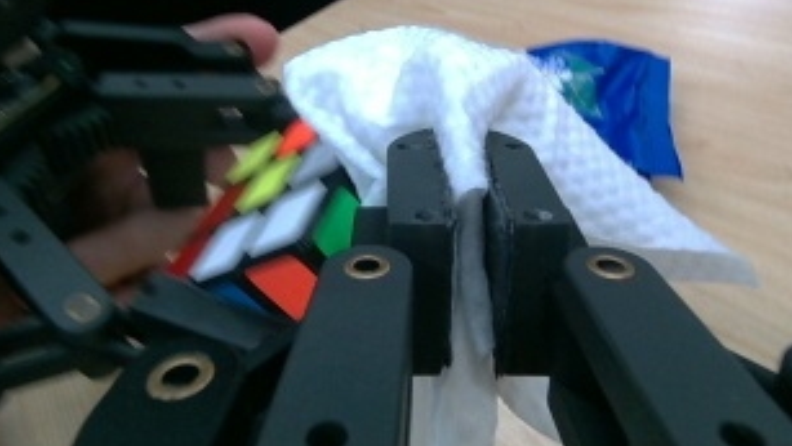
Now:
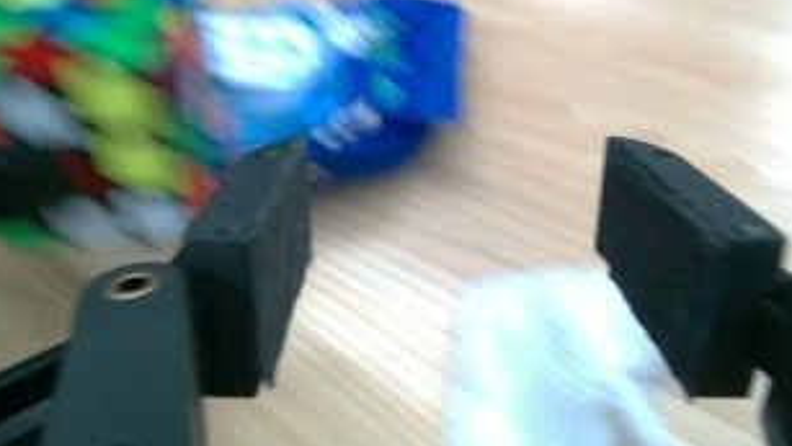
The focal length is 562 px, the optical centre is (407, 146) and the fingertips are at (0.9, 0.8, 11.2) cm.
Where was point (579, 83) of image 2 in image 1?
[788, 138]
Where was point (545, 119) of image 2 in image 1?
[761, 178]
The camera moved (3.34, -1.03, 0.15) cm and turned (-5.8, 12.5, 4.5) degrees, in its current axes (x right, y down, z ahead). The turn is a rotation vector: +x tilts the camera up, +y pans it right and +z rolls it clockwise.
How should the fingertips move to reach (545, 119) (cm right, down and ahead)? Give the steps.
Match in image 1: (761, 178)
Lens distortion: small
With the camera's turn undone = (761, 178) rotated by (5.8, -12.5, -4.5) degrees = (608, 100)
Parallax in x = 608 - 545 = 63 px
Pixels from centre = 608 - 407 = 201 px
Depth = (focal length * move right - pixels from centre * move ahead) / parallax = (562 * 3.34 - 201 * 0.15) / 63 = (1877.08 - 30.15) / 63 = 1846.93 / 63 = 29.3 cm
Right of the camera = (x - centre x) * depth / focal length = (545 - 407) * 29.3 / 562 = 7.2 cm
Down from the camera = (y - centre y) * depth / focal length = (119 - 146) * 29.3 / 562 = -1.4 cm
From the fingertips = (right, down, depth) - fingertips = (7.2, -1.4, 29.3) - (0.9, 0.8, 11.2) = (6.3, -2.2, 18.1) cm
Between the fingers? no
